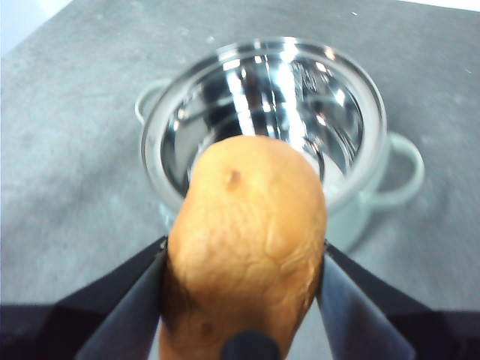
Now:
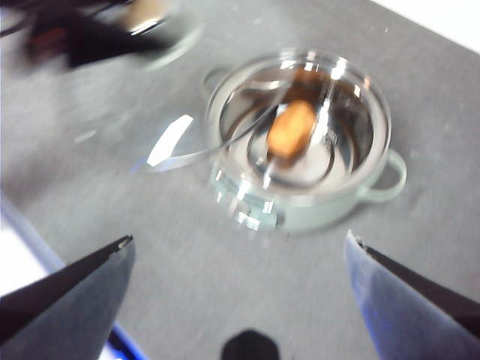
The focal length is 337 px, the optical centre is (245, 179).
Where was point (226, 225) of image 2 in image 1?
hidden
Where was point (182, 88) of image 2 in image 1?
[133, 131]
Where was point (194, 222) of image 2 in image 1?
hidden
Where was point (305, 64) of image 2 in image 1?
[253, 59]
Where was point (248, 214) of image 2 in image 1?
hidden
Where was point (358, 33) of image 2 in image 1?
[322, 25]
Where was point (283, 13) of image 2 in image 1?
[234, 26]
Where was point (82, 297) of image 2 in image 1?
on the gripper
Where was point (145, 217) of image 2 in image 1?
hidden
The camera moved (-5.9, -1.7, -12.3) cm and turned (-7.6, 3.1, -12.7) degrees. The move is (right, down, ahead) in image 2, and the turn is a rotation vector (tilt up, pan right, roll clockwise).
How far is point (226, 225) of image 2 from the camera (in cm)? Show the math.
In image 1: hidden, so can't triangulate
Depth by eye ≈ 51.7 cm
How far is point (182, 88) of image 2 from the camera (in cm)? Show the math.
In image 1: (133, 131)
Lens distortion: small
With the camera's turn undone = (133, 131) rotated by (7.6, -3.1, 12.7) degrees = (128, 56)
Parallax in x = 128 - 182 = -54 px
Pixels from centre = 128 - 245 = -117 px
Depth = (focal length · move right - pixels from centre · move ahead) / parallax = (337 · (-5.9) - (-117) · (-12.3)) / (-54) = (-1988.3 - 1439.1) / (-54) = -3427.4 / (-54) = 63.5 cm
